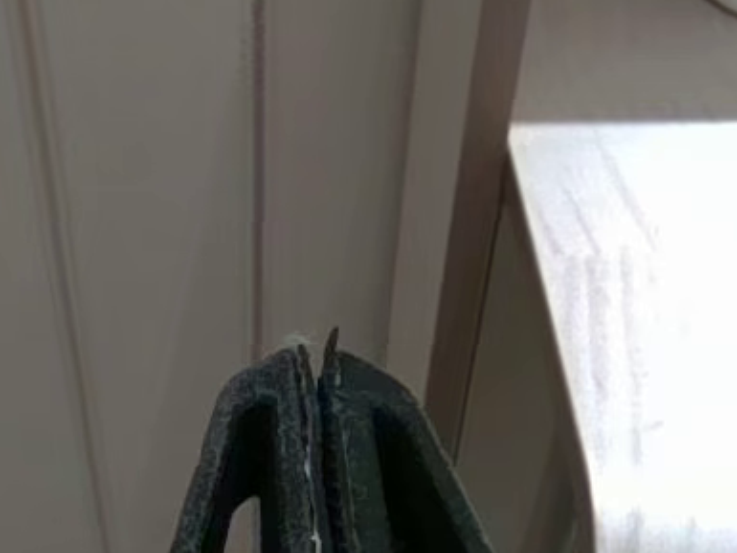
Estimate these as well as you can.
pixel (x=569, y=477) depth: 38.6 centimetres
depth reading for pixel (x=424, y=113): 59.6 centimetres
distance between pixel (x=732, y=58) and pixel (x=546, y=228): 13.8 centimetres
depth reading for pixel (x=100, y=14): 63.9 centimetres
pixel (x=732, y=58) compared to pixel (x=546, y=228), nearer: pixel (x=546, y=228)
